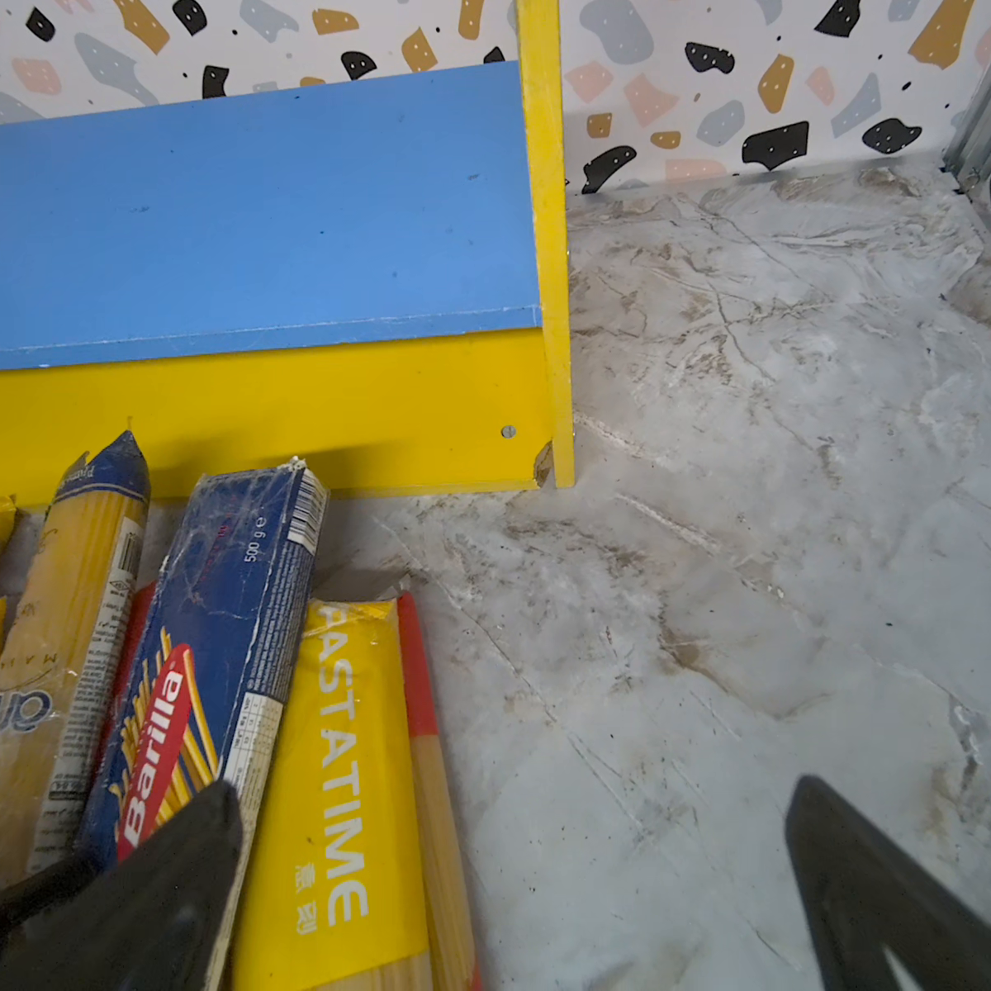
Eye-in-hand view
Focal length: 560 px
If someone slid the Barilla pack at <194, 731> farther out on the gripper's same side, would it move left or right as seen by the camera?
=> left
If a spotlight crossed the photo starting at the right edge, would it light the yellow PASTATIME bag at <332, 893> after or before lighting the centre?
=> after
